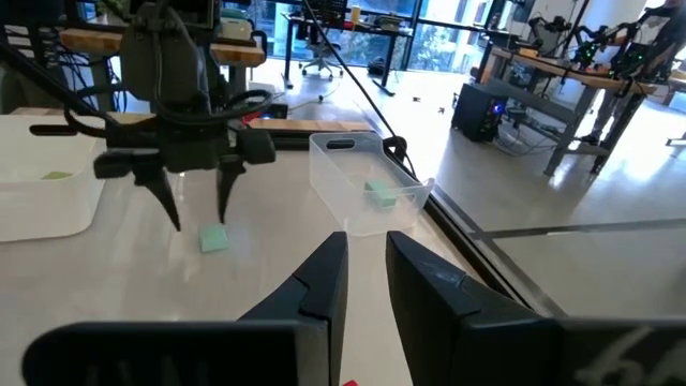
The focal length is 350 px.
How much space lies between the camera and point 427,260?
83mm

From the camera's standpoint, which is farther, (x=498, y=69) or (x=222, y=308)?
(x=498, y=69)

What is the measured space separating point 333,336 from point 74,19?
6.152 feet

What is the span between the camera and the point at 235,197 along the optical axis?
53.1 centimetres

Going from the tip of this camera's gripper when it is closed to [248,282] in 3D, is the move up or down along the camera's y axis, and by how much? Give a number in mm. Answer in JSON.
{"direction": "down", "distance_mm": 86}

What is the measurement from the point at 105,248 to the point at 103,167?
0.397 ft

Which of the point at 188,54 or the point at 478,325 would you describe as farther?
the point at 188,54

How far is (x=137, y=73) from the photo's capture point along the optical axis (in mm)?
273

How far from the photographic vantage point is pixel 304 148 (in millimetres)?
711

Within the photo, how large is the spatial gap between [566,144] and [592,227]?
36.61 inches

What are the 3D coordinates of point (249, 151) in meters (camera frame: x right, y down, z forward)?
(-0.101, -0.042, 0.386)

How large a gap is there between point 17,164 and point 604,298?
221.7 cm

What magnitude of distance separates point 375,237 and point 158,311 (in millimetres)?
284

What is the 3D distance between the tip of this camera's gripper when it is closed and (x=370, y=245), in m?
0.378

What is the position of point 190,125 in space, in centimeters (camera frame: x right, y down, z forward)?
(-13.0, -5.5, 30.0)

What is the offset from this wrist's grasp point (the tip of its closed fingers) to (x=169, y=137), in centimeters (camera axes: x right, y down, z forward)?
(-16.0, -6.4, 19.4)

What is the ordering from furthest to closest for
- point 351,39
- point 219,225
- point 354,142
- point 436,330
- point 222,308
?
point 351,39 → point 354,142 → point 219,225 → point 222,308 → point 436,330

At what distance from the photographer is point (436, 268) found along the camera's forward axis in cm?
7.8

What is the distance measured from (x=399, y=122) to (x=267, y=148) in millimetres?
3251

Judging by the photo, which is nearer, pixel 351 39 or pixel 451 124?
pixel 451 124

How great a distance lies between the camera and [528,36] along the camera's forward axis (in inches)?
134.74

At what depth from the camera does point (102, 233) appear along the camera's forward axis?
42.1cm

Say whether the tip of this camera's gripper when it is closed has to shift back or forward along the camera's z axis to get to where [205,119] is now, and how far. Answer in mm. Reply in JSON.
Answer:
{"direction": "forward", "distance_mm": 193}

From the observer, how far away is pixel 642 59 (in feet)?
8.987

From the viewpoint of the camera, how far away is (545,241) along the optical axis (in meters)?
2.072

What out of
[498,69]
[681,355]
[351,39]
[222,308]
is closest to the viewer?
[681,355]

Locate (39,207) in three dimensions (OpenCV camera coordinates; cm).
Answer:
(-32.5, 2.0, 37.2)
